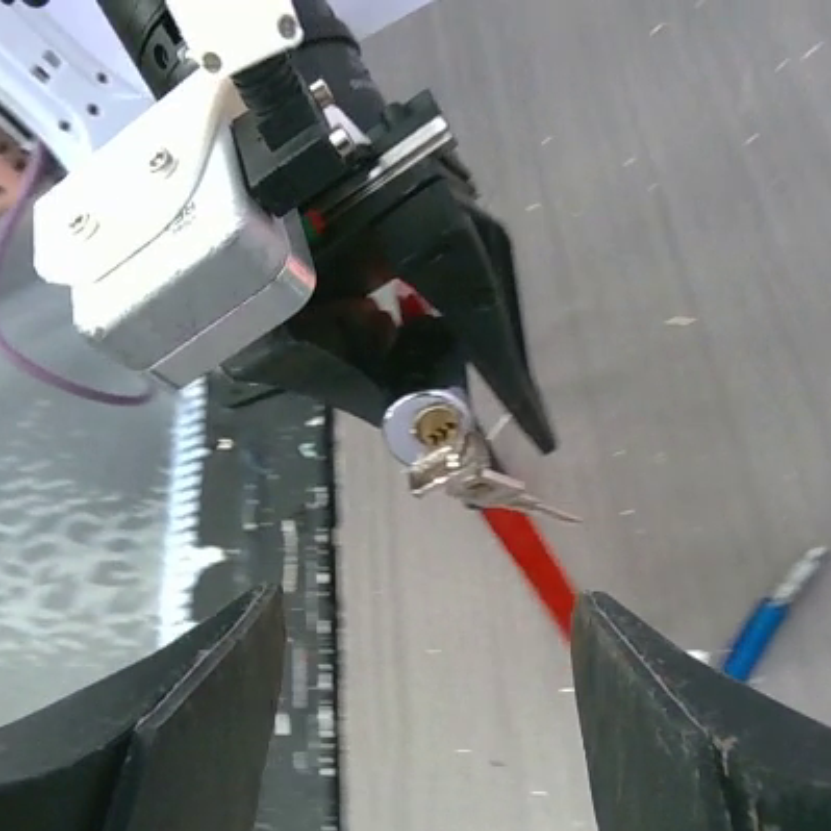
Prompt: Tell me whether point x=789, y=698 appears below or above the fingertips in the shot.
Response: below

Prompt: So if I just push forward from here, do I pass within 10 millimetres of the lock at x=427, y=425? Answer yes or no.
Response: no

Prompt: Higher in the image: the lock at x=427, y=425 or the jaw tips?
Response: the lock at x=427, y=425

